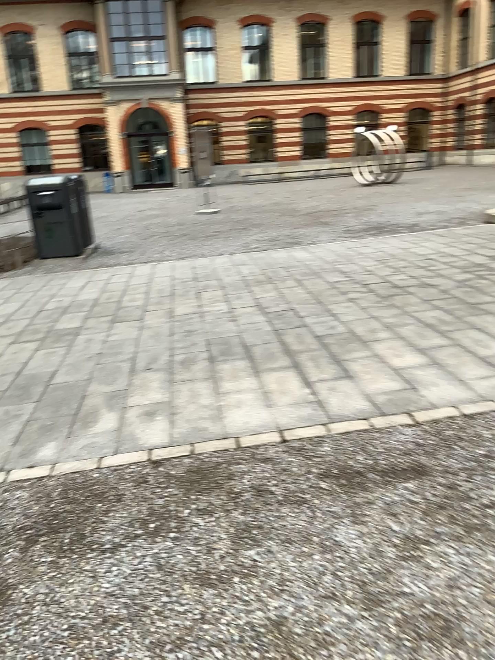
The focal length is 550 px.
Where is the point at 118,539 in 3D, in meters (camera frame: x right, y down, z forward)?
(-0.53, 0.89, 2.26)

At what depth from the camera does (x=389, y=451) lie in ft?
8.95

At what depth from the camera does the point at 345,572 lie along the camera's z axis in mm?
1958

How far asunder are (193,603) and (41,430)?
1767 mm

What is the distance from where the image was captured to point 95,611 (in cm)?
190

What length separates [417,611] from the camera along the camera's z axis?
1.77 m

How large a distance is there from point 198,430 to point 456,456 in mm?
1366

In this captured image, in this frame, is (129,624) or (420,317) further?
(420,317)

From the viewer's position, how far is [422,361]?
12.3 feet

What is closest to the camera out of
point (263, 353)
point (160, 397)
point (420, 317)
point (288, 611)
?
point (288, 611)

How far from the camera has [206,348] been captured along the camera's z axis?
14.5 feet

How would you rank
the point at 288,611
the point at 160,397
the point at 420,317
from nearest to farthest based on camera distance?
the point at 288,611 < the point at 160,397 < the point at 420,317

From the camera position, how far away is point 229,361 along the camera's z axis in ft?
13.4

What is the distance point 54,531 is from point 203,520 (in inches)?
25.6

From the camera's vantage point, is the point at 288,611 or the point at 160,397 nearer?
the point at 288,611

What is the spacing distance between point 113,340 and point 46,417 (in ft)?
4.71

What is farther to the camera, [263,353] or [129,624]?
[263,353]

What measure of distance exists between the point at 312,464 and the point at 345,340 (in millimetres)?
1754

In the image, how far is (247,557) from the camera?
2082mm

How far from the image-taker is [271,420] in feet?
10.3

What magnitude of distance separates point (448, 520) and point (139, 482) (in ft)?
4.63

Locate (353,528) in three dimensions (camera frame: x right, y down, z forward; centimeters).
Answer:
(43, 82, 219)

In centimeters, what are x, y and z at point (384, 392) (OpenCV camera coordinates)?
(85, 42, 336)
